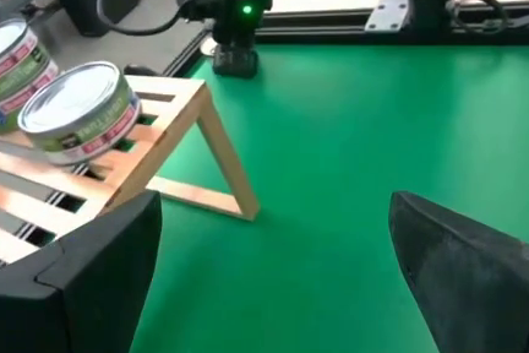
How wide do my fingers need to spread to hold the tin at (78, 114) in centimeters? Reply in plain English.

From the image, the width of the tin at (78, 114) is estimated at 7.7 cm.

